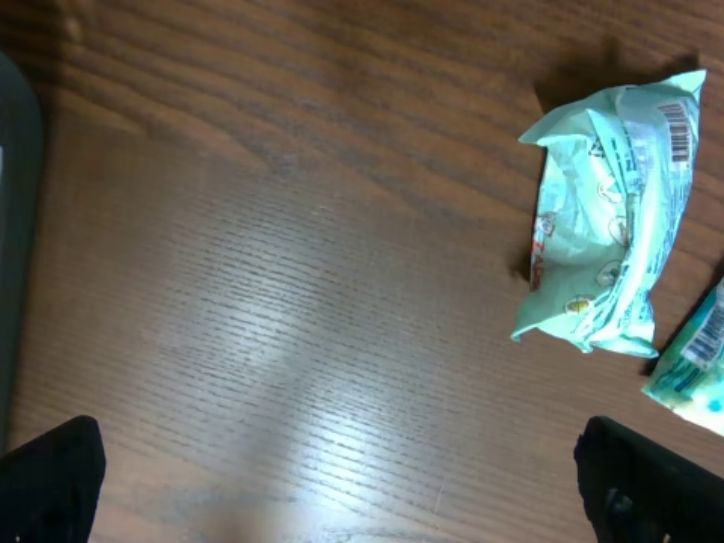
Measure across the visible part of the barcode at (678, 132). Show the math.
True size ≈ 2.4 cm
Edge pixels: (670, 103), (686, 161)
Size in the image = sqrt((686 - 670)^2 + (161 - 103)^2) = 60 px
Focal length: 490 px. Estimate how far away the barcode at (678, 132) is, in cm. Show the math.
Depth = focal length * true size / size in the image = 490 * 2.4 / 60 = 19.6 cm
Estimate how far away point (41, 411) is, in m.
0.284
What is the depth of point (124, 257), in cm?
25.2
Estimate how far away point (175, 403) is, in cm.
27.6
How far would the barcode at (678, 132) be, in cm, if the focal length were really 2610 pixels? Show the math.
Depth = focal length * true size / size in the image = 2610 * 2.4 / 60 = 104.4 cm
